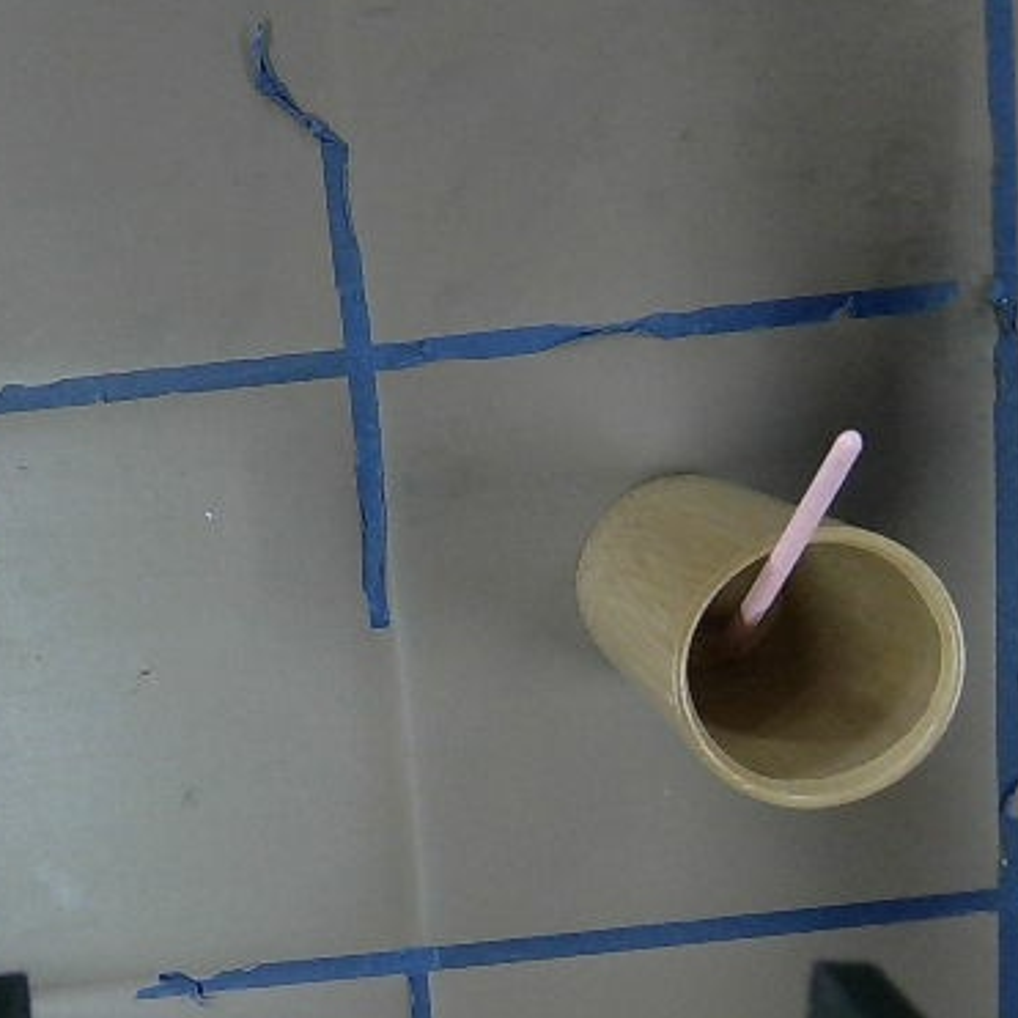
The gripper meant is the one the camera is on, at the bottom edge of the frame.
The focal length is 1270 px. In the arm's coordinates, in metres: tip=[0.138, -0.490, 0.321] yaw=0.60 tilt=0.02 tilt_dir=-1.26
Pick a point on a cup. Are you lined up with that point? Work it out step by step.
Cup: at (810, 717)
Where the gripper would land: (358, 595)
Gap right in the image: about 0.144 m
Gap up in the image: about -0.030 m
Image right, in the arm's axes = (cos(yaw), sin(yaw)) = (cos(0.60), sin(0.60)) = (0.825, 0.565)
Image up, in the arm's axes = (-sin(yaw), cos(yaw)) = (-0.565, 0.825)
Move = gap right * image right + gap up * image up = 0.144 * (0.825, 0.565) + (-0.030) * (-0.565, 0.825) = (0.136, 0.057) m
Goal = tip + move = (0.138, -0.490) + (0.136, 0.057) = (0.274, -0.433) m
Distance to move = sqrt(0.136^2 + 0.057^2) = 0.147 m
Lined up (within 0.02 m)? 0.147 >= 0.02, so no
